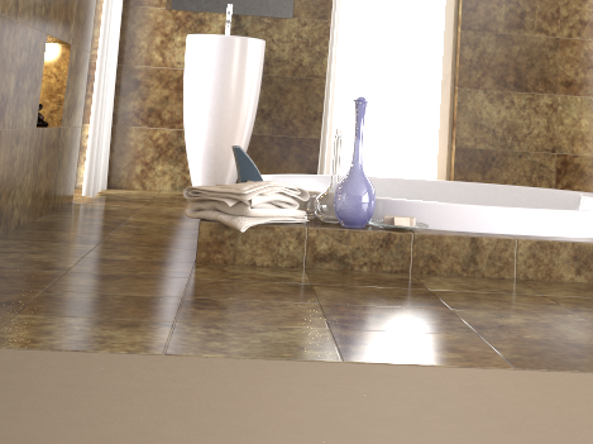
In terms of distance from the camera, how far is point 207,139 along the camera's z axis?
6.30 meters

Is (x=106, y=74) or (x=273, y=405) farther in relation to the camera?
(x=106, y=74)

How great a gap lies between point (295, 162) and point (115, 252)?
313 cm

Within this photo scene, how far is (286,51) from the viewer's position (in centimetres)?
667

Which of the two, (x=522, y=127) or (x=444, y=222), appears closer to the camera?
(x=444, y=222)

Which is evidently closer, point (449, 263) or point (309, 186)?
point (449, 263)

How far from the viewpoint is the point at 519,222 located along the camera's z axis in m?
3.70

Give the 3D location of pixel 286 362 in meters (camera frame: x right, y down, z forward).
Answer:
(-0.02, 0.25, 2.20)

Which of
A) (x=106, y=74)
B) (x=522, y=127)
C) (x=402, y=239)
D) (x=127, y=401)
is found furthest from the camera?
(x=522, y=127)

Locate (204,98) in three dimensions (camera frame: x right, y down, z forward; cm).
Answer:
(-52, -68, 626)

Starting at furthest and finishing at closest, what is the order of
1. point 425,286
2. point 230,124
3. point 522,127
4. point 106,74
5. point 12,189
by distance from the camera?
point 522,127 → point 230,124 → point 106,74 → point 12,189 → point 425,286

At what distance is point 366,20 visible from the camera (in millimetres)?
6635

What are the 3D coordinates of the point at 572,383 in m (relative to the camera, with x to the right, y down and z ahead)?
(0.51, 0.29, 2.14)

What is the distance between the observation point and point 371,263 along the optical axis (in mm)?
3564

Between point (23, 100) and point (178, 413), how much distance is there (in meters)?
2.42

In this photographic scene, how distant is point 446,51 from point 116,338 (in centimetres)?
483

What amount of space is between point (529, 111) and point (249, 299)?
425 centimetres

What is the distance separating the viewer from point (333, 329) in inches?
100

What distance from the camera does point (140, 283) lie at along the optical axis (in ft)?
10.0

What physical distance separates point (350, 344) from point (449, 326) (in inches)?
14.2

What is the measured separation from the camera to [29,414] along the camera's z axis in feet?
5.77

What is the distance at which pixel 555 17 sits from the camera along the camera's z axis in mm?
6728

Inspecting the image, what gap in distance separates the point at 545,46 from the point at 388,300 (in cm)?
415
